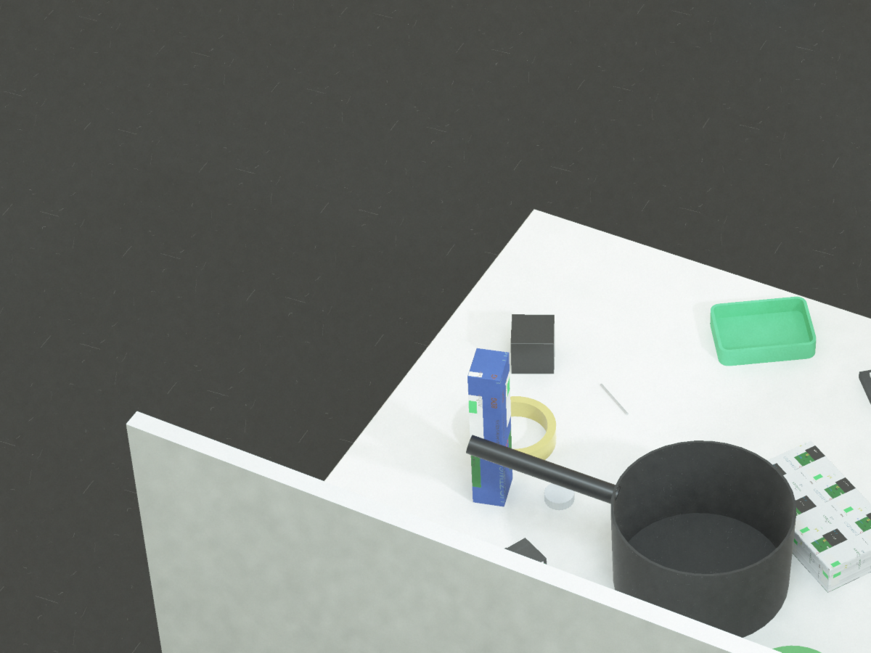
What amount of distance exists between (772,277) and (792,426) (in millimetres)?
1169

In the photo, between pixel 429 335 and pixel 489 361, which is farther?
pixel 429 335

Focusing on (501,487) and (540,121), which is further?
(540,121)

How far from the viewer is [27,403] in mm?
4444

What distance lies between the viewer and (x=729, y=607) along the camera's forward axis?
315.9cm

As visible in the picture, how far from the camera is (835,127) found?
4.838 metres

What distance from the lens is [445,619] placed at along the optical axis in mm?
2881

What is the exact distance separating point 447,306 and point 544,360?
1.075m

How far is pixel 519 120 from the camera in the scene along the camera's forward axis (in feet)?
16.016

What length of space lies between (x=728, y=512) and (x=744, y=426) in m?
0.150

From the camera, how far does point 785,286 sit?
4566mm

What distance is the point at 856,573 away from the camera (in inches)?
127.97

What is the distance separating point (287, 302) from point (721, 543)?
4.670ft

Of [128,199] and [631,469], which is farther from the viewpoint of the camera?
[128,199]

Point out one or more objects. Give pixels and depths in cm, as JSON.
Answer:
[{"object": "cube", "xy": [533, 344], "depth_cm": 347.8}, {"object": "box", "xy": [827, 517], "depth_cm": 327.5}]

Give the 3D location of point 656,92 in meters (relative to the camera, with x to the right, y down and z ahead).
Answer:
(0.368, -0.389, 4.921)

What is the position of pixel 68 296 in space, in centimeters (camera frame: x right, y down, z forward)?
(-57.2, -4.7, 461.3)

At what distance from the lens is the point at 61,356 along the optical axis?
4515 mm
